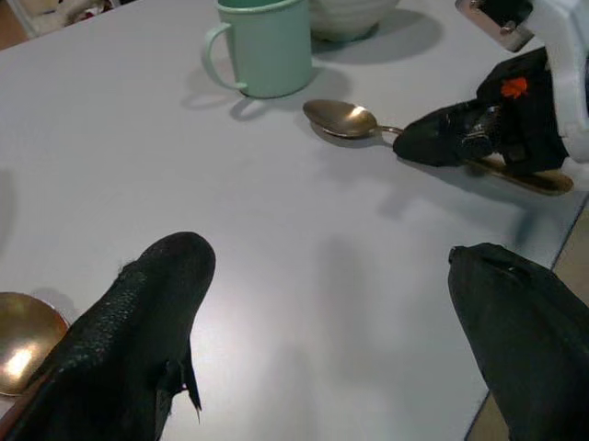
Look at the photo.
Along the camera's viewing axis, the spot at [409, 393] is 0.172 metres out.
Looking through the camera, the spot at [464, 184] is about 0.252 metres away.
Measured from the camera, the spot at [364, 143] is 0.294 metres away.
